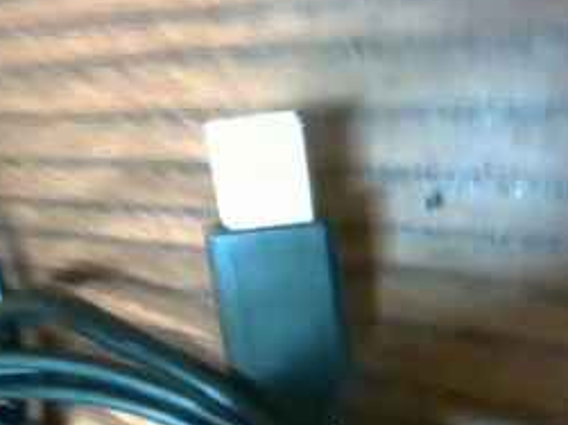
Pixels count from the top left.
The point at x=198, y=313 is how far from the camera?

approximately 11.7 centimetres

the depth at the point at x=281, y=55?

approximately 10.4 centimetres

how far away is the point at x=453, y=276 from the camera in this shot

approximately 10.0 centimetres

